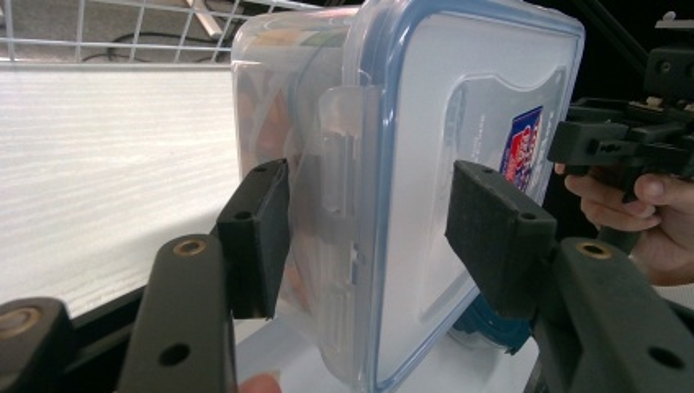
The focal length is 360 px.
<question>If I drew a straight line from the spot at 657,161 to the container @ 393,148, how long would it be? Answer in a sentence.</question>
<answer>Measured point to point, the spot at 657,161 and the container @ 393,148 are 19.7 cm apart.</answer>
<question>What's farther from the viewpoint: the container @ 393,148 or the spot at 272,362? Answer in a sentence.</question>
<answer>Of the pair the container @ 393,148 and the spot at 272,362, the one farther out is the spot at 272,362.</answer>
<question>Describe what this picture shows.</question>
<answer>A clear plastic container with a white and translucent lid is seen between the black jaws of a gripper, with a hand holding a similar black device at the right.</answer>
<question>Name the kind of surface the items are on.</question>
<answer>A smooth white surface</answer>
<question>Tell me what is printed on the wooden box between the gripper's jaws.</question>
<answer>The box between the jaws is clear plastic, not wooden, and it has a red and blue label.</answer>
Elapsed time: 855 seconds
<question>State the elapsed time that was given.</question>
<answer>The elapsed time is 855 seconds.</answer>
